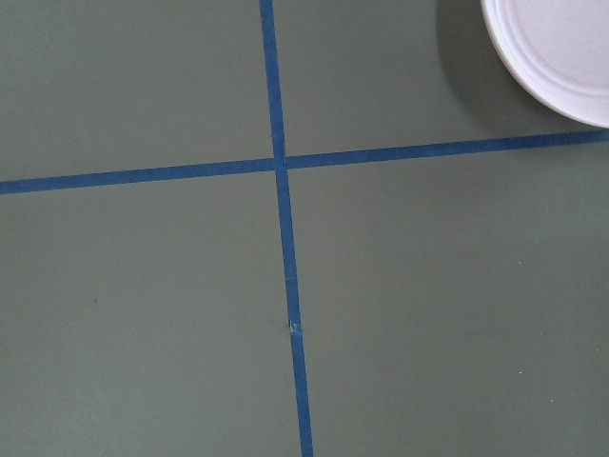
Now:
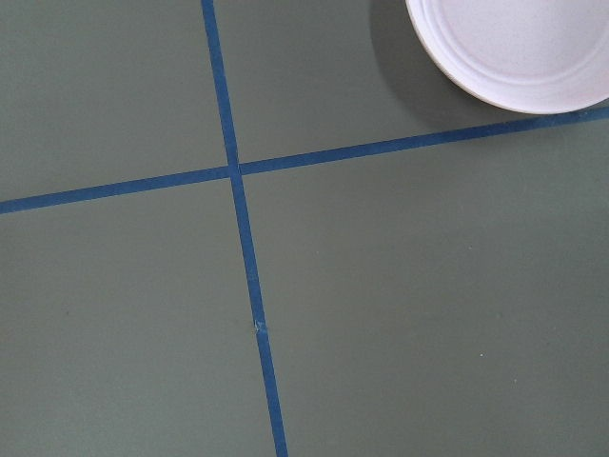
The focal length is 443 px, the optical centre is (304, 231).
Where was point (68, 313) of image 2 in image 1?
[97, 301]
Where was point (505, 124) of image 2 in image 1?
[568, 135]
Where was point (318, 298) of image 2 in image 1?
[357, 303]
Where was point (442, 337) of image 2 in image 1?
[482, 352]
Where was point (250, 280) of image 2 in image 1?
[288, 279]
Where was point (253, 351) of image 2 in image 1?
[286, 353]
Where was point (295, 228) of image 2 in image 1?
[339, 228]
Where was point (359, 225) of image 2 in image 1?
[406, 230]
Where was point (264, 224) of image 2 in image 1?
[307, 222]
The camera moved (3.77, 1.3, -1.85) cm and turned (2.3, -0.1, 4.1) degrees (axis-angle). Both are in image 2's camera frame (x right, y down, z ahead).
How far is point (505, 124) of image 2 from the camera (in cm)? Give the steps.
Match in image 1: (568, 135)
Lens distortion: small
Without the rotation = (568, 135) rotated by (-2.3, 0.1, -4.1) degrees = (560, 135)
Disparity in x = 560 - 505 = 55 px
Pixels from centre = 560 - 304 = 256 px
Depth = (focal length × move right - pixels from centre × move ahead) / disparity = (443 × 3.77 - 256 × (-1.85)) / 55 = (1670.11 - (-473.6)) / 55 = 2143.71 / 55 = 39.0 cm
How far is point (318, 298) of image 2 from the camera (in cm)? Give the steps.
Match in image 1: (357, 303)
Lens distortion: small
Without the rotation = (357, 303) rotated by (-2.3, 0.1, -4.1) degrees = (364, 317)
Disparity in x = 364 - 318 = 46 px
Pixels from centre = 364 - 304 = 60 px
Depth = (focal length × move right - pixels from centre × move ahead) / disparity = (443 × 3.77 - 60 × (-1.85)) / 46 = (1670.11 - (-111)) / 46 = 1781.11 / 46 = 38.7 cm
